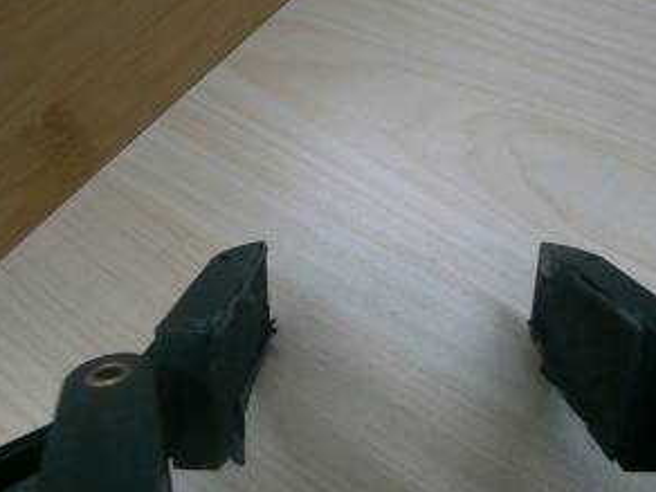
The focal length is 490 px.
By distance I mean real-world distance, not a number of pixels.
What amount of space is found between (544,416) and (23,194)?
0.415ft

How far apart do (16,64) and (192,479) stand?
0.294 ft

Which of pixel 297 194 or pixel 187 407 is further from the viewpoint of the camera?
pixel 297 194

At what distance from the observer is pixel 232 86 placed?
0.485 ft

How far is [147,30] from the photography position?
0.12 m

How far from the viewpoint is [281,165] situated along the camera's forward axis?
0.434ft

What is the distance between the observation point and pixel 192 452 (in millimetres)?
68

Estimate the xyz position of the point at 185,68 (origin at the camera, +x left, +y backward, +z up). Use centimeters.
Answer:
(4.1, -14.2, 5.1)

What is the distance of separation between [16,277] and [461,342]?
105 millimetres

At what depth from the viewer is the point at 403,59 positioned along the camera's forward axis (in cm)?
15.1

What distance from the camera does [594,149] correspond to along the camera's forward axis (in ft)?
0.42

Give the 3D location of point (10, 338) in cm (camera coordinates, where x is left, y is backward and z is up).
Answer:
(7.0, -11.2, -2.0)

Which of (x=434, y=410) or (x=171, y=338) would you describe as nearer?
(x=171, y=338)

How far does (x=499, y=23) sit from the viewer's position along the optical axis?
15.7 cm

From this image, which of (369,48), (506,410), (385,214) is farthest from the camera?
(369,48)

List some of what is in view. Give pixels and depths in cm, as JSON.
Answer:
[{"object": "box wall", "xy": [19, 99], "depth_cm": 10.7}]

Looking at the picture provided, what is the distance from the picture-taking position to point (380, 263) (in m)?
0.12

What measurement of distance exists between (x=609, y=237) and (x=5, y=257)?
14.7cm
